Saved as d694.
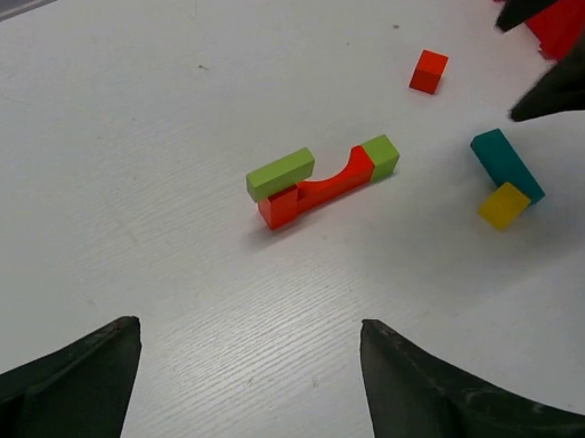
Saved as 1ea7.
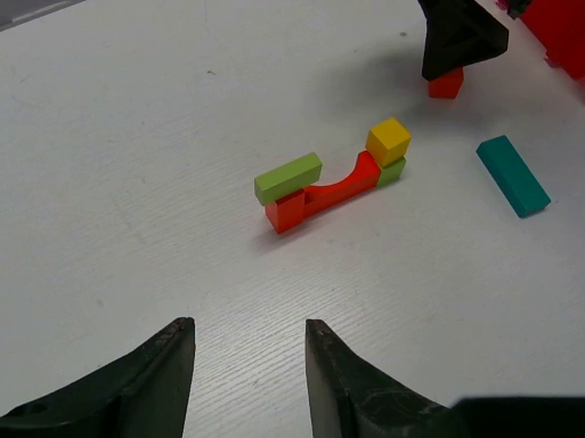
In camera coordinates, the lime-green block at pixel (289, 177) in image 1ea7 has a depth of thirty-two centimetres.
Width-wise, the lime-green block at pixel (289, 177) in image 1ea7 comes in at two centimetres.
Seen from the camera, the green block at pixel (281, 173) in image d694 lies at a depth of thirty-two centimetres.
